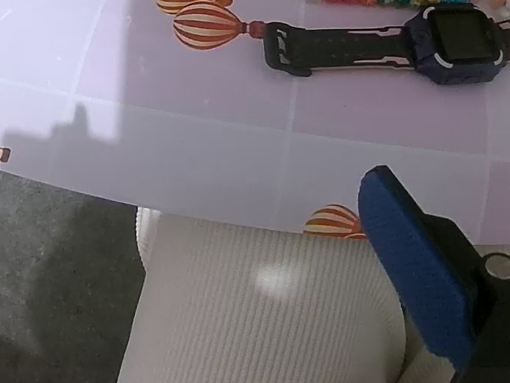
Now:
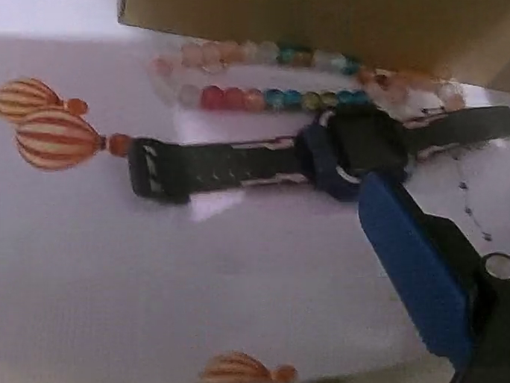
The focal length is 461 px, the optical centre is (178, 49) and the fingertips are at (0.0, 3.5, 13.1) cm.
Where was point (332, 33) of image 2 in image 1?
out of view
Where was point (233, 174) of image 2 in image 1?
[348, 55]
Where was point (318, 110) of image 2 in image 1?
[423, 6]
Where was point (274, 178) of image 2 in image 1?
[382, 60]
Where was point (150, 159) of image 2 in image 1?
[281, 39]
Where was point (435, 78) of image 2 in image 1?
out of view
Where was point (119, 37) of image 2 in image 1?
out of view
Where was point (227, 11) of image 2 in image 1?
out of view
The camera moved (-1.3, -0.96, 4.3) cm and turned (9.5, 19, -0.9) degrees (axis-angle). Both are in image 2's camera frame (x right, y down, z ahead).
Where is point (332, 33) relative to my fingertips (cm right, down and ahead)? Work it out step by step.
Same point in image 1: out of view, so can't triangulate
Estimated depth ~ 21.0 cm
Right of the camera ~ 7.3 cm
Down from the camera ~ -0.7 cm
From the fingertips = (right, down, depth) - fingertips = (7.3, -0.7, 21.0) - (0.0, 3.5, 13.1) = (7.3, -4.2, 7.9) cm
Between the fingers? no
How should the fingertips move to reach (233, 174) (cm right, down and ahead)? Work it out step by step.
Same point in image 1: (348, 55)
Lens distortion: too large to triangulate
Estimated depth ~ 17.0 cm
Right of the camera ~ 2.1 cm
Down from the camera ~ 4.8 cm
From the fingertips = (right, down, depth) - fingertips = (2.1, 4.8, 17.0) - (0.0, 3.5, 13.1) = (2.1, 1.3, 3.9) cm
Between the fingers? no
